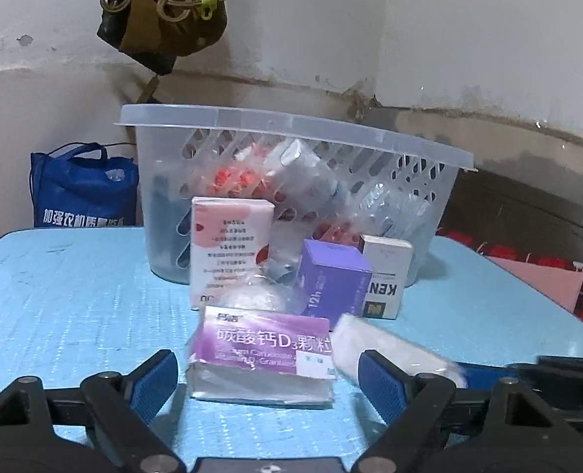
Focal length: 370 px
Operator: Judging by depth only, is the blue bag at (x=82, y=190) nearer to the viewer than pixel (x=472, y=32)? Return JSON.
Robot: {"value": true}
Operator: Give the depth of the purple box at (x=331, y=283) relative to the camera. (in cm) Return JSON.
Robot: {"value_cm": 22.4}
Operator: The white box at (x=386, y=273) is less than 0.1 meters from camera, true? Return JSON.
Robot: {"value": false}
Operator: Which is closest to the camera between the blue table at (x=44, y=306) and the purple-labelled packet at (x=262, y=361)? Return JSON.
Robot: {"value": "purple-labelled packet"}
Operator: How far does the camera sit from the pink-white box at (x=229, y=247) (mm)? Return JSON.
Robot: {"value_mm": 233}
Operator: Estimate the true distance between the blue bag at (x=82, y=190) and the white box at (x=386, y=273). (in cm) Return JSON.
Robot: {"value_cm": 69.4}
